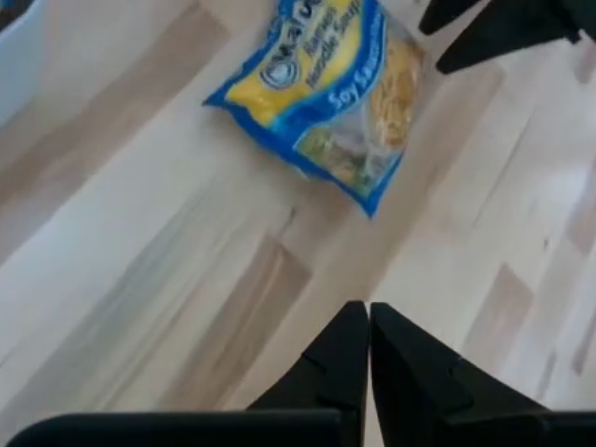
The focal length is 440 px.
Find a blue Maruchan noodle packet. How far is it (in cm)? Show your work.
Position in the image: (317, 96)
Endpoints: (267, 39), (408, 130)
Span in the image = √((408 - 267)² + (130 - 39)²) = 168 px
True span ≈ 10.6 cm
Distance = focal length · true span / span in the image = 440 · 10.6 / 168 = 27.8 cm
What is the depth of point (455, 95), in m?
0.387
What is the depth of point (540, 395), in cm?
39.4
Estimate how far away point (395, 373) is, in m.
0.079
